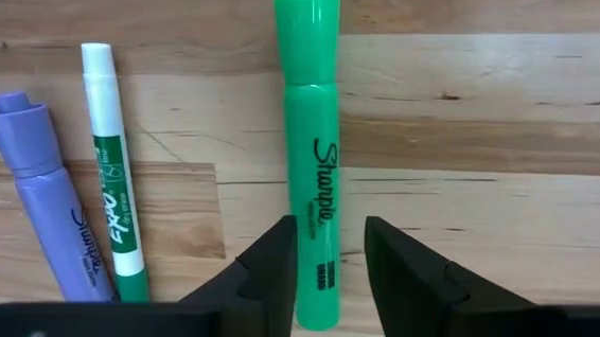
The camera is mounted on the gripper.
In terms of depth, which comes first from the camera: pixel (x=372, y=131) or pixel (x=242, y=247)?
pixel (x=372, y=131)
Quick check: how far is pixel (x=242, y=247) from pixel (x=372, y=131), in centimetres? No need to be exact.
7 cm
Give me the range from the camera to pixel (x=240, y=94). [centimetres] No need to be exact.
12 cm
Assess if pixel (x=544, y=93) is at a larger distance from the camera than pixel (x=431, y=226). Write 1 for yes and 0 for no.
0
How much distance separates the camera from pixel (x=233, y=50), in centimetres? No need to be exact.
11 cm
